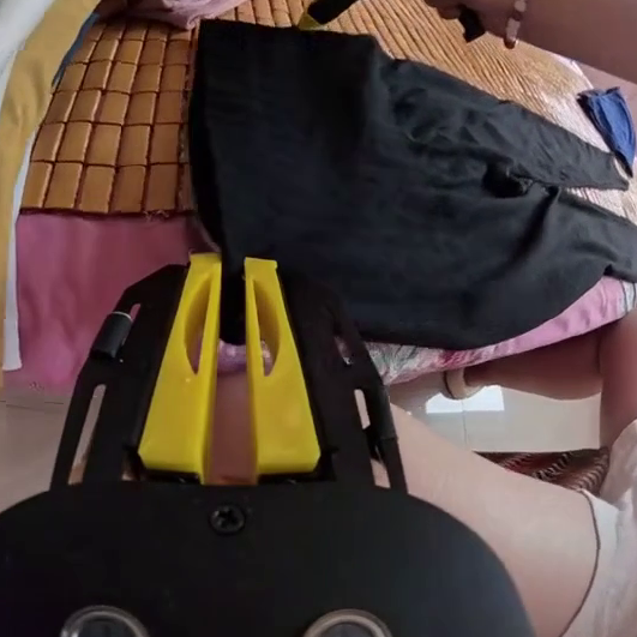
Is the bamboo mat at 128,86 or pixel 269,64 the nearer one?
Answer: The bamboo mat at 128,86 is closer to the camera.
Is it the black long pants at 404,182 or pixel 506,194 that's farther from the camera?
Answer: Pixel 506,194 is further.
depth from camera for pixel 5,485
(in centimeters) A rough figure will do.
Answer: 47 centimeters or so.
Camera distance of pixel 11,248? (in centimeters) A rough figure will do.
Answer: Roughly 16 centimeters.
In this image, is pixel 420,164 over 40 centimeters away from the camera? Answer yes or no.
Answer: no
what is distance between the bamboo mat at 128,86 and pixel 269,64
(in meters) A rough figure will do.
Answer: roughly 0.13 meters
